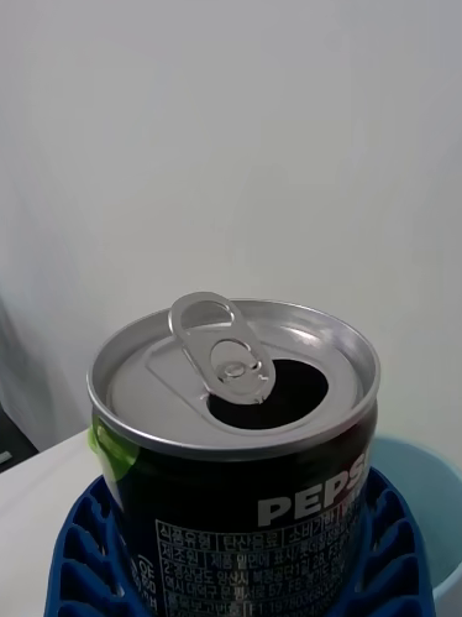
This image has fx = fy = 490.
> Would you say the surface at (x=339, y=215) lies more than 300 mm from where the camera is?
yes
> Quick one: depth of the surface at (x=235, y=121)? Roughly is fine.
around 513 mm
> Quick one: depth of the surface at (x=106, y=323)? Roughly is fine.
around 1026 mm
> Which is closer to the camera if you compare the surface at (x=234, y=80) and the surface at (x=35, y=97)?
the surface at (x=234, y=80)
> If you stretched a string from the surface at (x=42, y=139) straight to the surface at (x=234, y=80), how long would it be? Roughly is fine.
around 590 mm
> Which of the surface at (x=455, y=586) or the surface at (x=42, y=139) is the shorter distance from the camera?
the surface at (x=455, y=586)
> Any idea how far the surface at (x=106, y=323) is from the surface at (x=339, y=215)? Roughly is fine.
around 689 mm
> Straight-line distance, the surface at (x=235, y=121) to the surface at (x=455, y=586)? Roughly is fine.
around 448 mm
